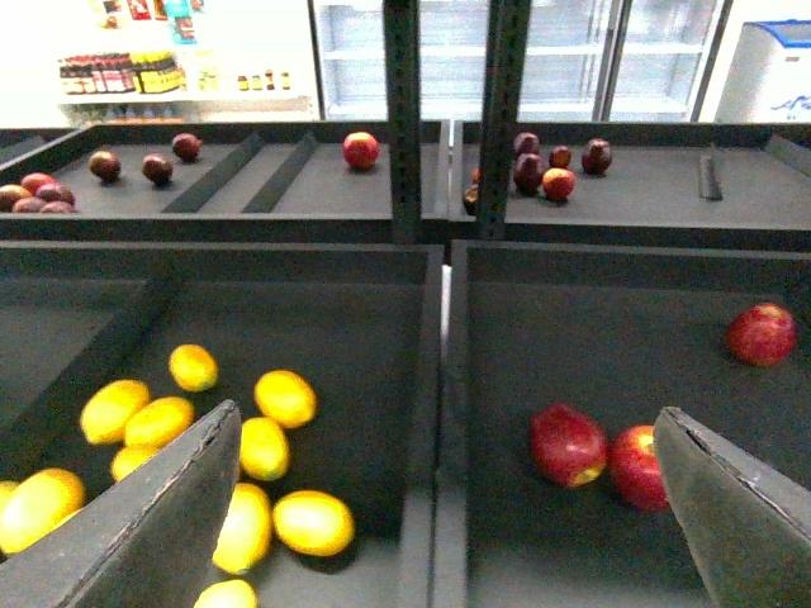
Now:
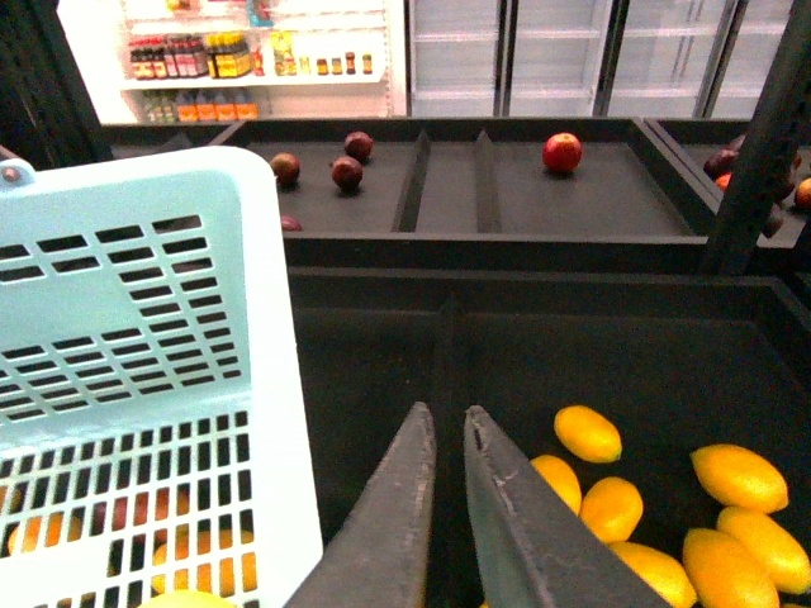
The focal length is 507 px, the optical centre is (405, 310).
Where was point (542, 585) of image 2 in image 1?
on the gripper
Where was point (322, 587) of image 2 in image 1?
on the gripper
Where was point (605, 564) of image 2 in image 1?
on the gripper
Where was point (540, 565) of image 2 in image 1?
on the gripper
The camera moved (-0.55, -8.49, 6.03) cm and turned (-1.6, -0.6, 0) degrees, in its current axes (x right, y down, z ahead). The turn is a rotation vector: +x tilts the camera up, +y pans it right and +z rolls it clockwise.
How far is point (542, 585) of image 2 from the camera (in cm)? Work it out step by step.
Match in image 1: it moves with the camera, so can't triangulate
Depth ≈ 6.0 cm
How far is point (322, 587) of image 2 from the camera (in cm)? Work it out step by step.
Match in image 1: it moves with the camera, so can't triangulate
Depth ≈ 5.8 cm
